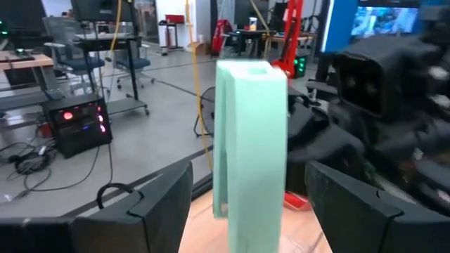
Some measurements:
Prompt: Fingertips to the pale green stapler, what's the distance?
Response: About 0.4in

